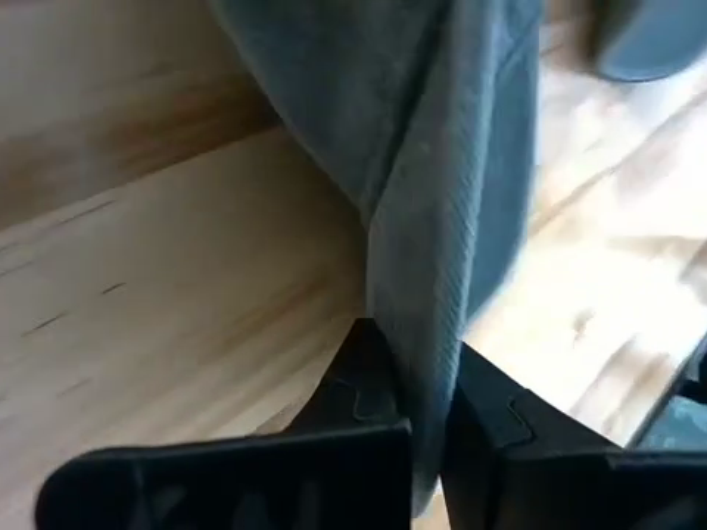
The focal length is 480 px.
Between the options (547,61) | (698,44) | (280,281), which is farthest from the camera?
(698,44)

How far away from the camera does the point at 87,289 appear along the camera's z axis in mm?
127

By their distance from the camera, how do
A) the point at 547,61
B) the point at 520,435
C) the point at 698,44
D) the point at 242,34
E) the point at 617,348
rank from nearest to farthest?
1. the point at 520,435
2. the point at 242,34
3. the point at 547,61
4. the point at 698,44
5. the point at 617,348

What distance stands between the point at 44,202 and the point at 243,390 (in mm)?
78

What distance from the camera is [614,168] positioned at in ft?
0.95

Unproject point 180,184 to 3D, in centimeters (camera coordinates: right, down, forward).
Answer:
(-4.8, -2.2, 13.7)

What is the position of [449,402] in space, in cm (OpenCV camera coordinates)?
(1.7, 2.3, 8.0)

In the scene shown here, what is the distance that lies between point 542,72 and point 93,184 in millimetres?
206

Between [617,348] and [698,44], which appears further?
[617,348]

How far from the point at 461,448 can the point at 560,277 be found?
22.0 centimetres

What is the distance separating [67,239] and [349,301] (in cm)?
9.1

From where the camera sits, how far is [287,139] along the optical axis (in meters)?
0.15

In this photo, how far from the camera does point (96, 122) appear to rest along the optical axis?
0.12 meters

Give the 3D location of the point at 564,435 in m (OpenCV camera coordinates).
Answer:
(0.028, 0.022, 0.060)

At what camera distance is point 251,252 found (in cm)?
15.2

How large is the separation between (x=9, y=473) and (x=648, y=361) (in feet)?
1.33

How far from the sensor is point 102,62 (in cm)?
12.2

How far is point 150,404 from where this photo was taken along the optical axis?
0.14 meters

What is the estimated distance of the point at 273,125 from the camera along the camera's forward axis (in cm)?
15.1

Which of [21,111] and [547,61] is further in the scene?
[547,61]

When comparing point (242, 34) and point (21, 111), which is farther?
point (242, 34)

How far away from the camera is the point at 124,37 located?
0.407 feet

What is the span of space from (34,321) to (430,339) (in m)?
0.10
